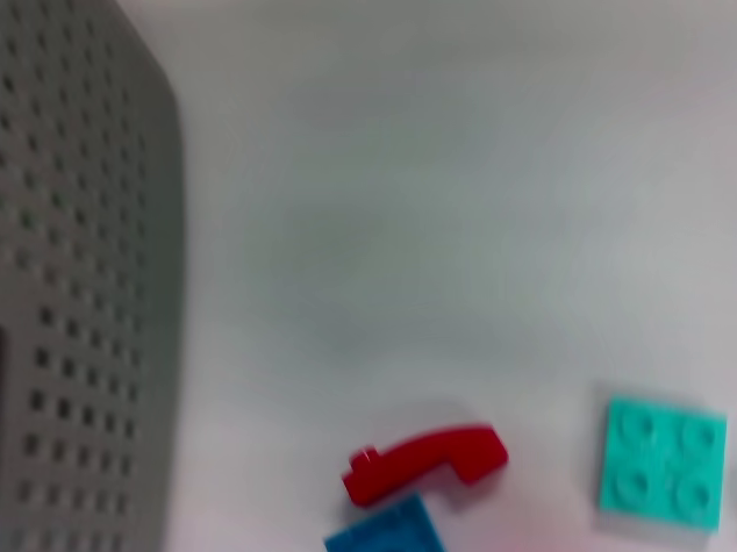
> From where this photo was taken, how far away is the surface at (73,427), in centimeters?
Looks like 17.7 cm.
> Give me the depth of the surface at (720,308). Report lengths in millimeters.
About 215 mm.
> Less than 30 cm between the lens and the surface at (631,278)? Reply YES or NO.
YES
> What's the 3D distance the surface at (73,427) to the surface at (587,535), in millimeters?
143 mm
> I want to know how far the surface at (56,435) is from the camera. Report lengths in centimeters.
17.1 cm.
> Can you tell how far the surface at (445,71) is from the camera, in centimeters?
Estimated at 26.0 cm.
